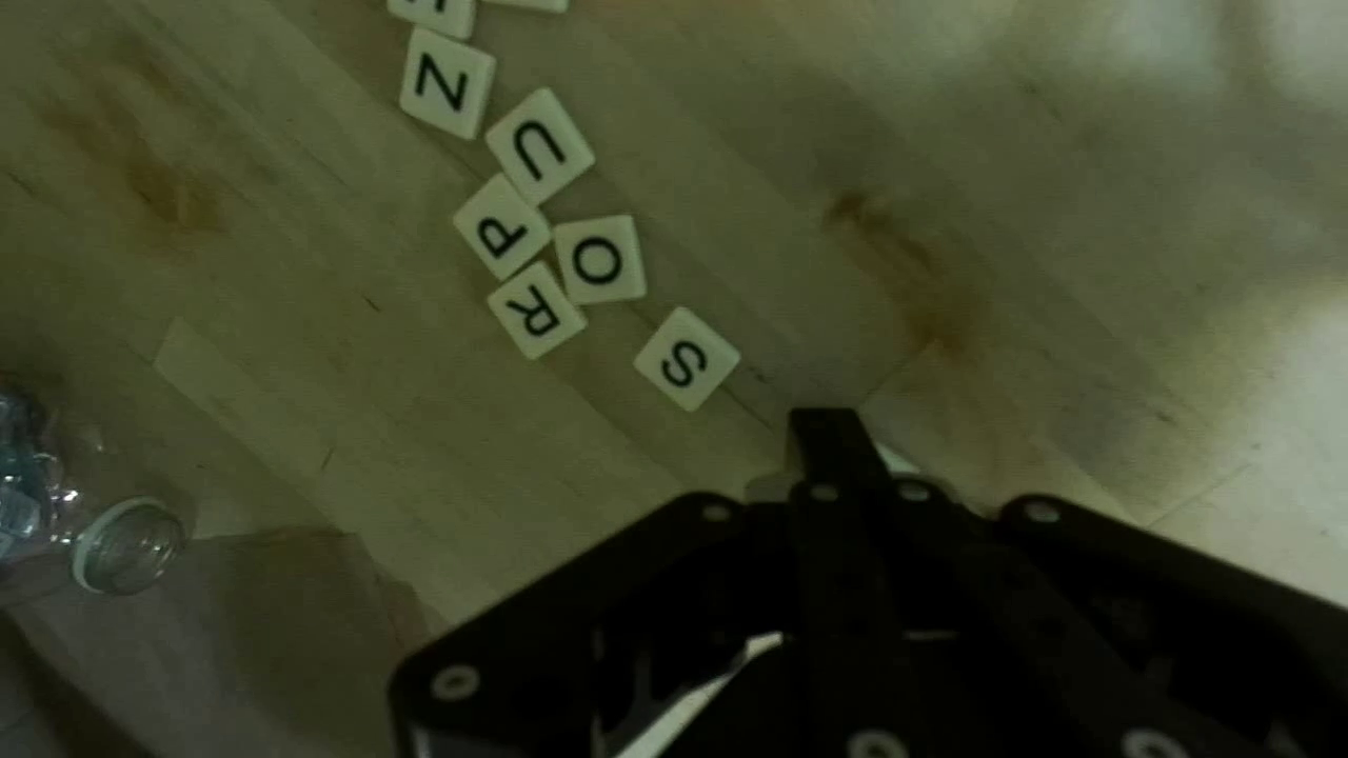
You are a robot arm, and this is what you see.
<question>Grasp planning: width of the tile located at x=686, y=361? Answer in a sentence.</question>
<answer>It's about 1.9 cm across.</answer>
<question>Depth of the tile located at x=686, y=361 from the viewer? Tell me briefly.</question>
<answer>Depth: 17.7 cm.</answer>
